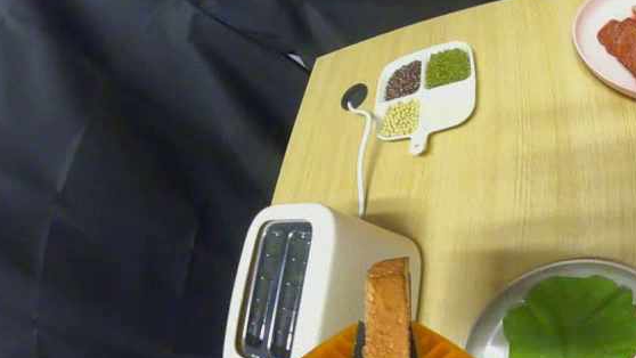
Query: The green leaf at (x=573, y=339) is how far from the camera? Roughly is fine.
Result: around 227 mm
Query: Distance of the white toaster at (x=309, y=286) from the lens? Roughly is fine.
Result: around 266 mm
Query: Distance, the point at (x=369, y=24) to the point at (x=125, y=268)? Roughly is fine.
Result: around 895 mm
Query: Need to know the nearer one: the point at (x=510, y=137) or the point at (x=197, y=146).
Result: the point at (x=510, y=137)
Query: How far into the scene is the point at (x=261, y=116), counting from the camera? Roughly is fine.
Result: around 1023 mm
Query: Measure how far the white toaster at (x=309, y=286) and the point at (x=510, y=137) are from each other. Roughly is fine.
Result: around 293 mm
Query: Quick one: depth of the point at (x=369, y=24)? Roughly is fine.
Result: around 836 mm
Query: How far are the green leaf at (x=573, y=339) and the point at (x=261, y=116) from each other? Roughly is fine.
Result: around 943 mm
